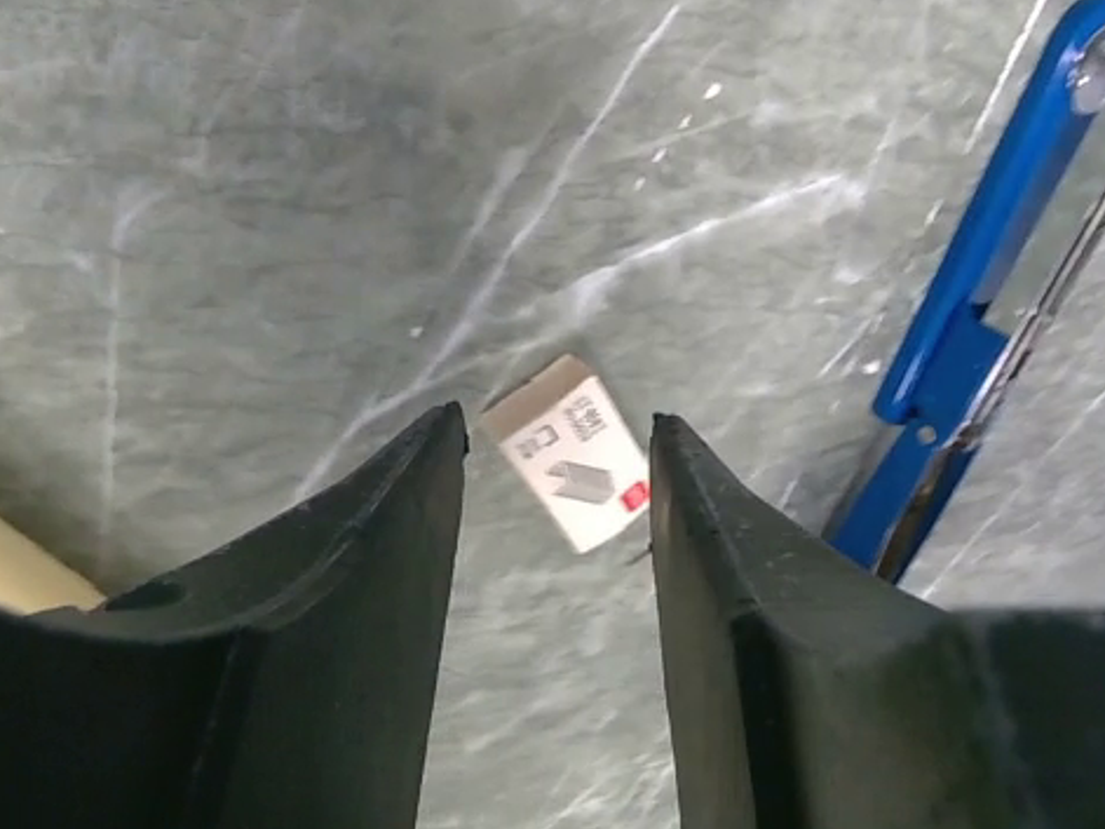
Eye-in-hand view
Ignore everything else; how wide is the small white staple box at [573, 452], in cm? 3.1
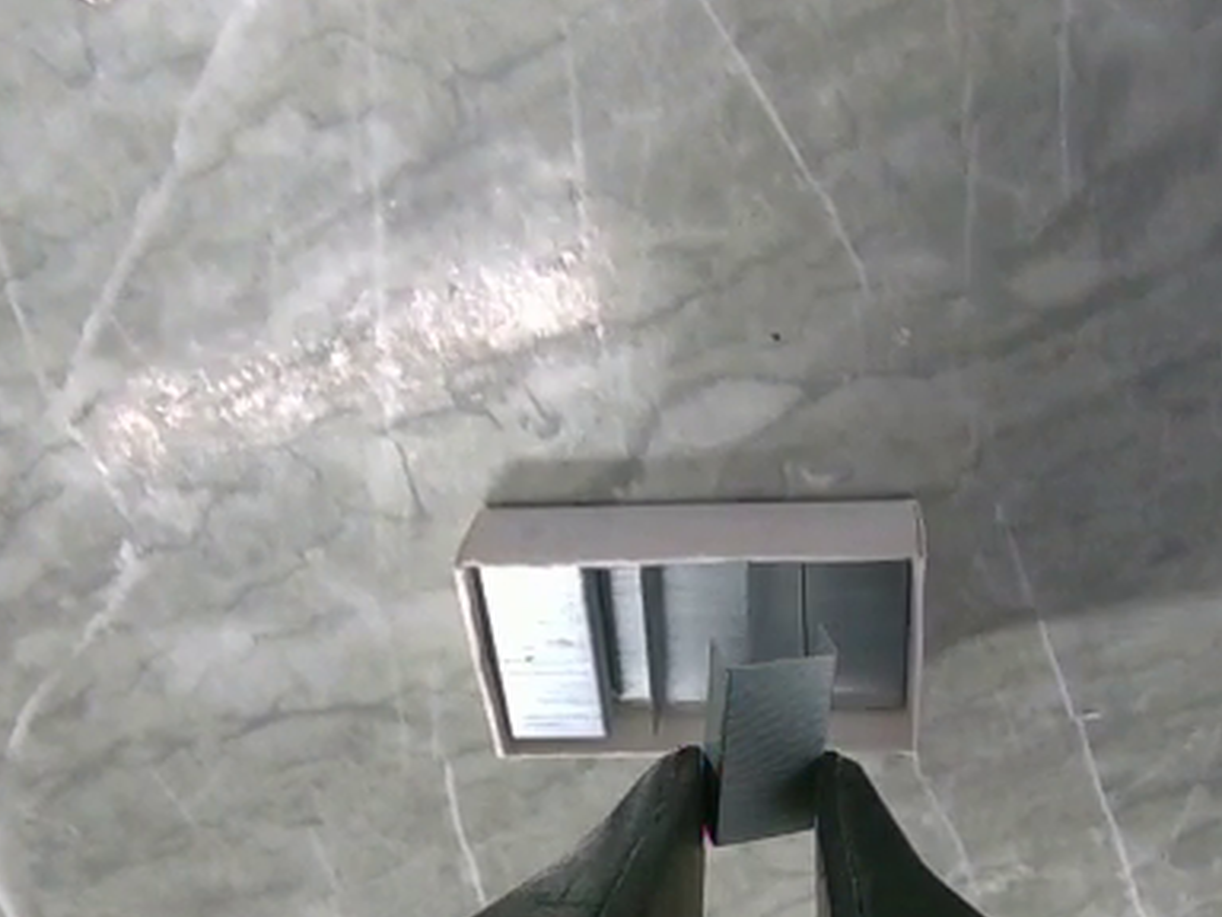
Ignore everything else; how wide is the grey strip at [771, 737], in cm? 1.4
